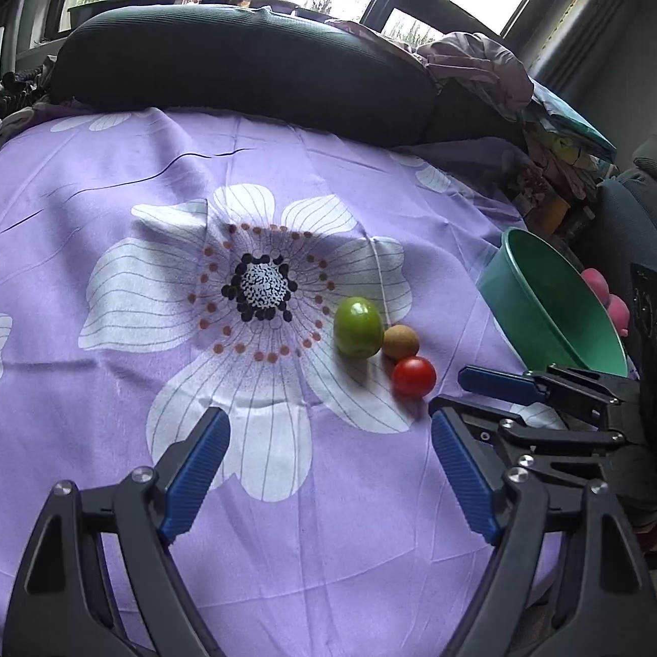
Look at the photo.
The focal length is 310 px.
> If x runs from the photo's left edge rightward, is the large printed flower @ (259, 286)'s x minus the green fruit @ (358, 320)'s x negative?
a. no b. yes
b
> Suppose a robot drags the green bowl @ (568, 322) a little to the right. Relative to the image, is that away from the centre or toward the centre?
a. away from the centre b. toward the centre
a
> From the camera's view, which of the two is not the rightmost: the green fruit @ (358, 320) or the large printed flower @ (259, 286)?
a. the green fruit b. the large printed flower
b
